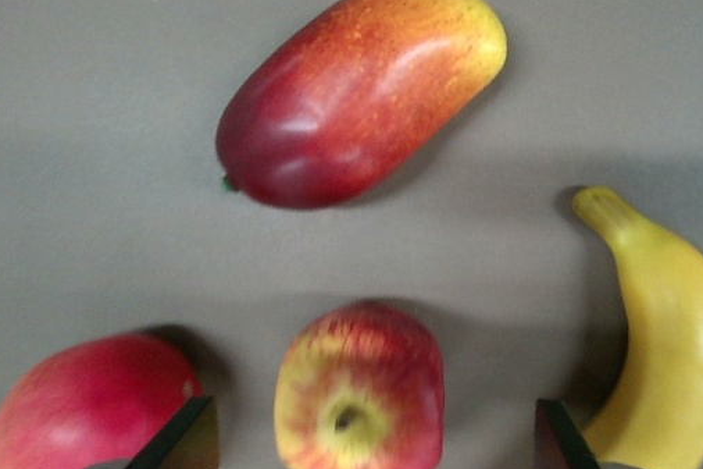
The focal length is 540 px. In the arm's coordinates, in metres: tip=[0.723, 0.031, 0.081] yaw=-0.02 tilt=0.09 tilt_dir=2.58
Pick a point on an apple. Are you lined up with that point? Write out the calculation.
Apple: at (361, 400)
Going straight down, the gripper lands at: (387, 395)
Offset right in the image ≈ -0.010 m
Offset up in the image ≈ -0.001 m
Image right, in the arm's axes = (cos(yaw), sin(yaw)) = (cos(-0.02), sin(-0.02)) = (1.000, -0.020)
Image up, in the arm's axes = (-sin(yaw), cos(yaw)) = (0.020, 1.000)
Move = offset right × image right + offset up × image up = -0.010 × (1.000, -0.020) + (-0.001) × (0.020, 1.000) = (-0.010, -0.001) m
New position = tip + move = (0.723, 0.031) + (-0.010, -0.001) = (0.713, 0.030) m
Length of the move = √((-0.010)² + (-0.001)²) = 0.010 m
Lined up (within 0.02 m)? 0.010 < 0.02, so yes
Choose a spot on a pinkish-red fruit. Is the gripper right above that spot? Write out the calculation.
Pinkish-red fruit: at (84, 420)
Going straight down, the gripper lands at: (387, 395)
Offset right in the image ≈ -0.115 m
Offset up in the image ≈ -0.010 m
Image right, in the arm's axes = (cos(yaw), sin(yaw)) = (cos(-0.02), sin(-0.02)) = (1.000, -0.020)
Image up, in the arm's axes = (-sin(yaw), cos(yaw)) = (0.020, 1.000)
Move = offset right × image right + offset up × image up = -0.115 × (1.000, -0.020) + (-0.010) × (0.020, 1.000) = (-0.115, -0.008) m
New position = tip + move = (0.723, 0.031) + (-0.115, -0.008) = (0.608, 0.023) m
Length of the move = √((-0.115)² + (-0.008)²) = 0.115 m
Lined up (within 0.02 m)? 0.115 ≥ 0.02, so no
